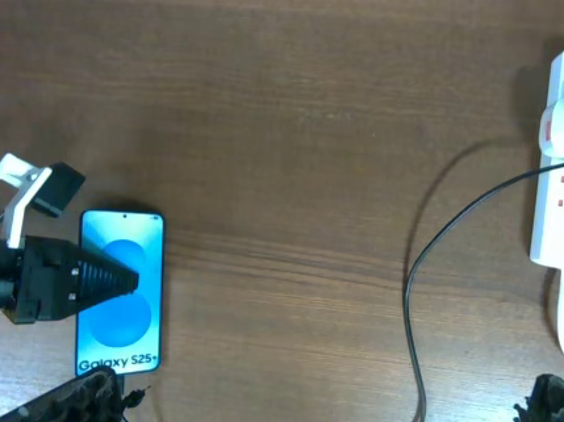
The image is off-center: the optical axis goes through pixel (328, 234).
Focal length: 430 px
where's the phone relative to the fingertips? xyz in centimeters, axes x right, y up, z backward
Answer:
(-20.8, -5.5, -32.4)
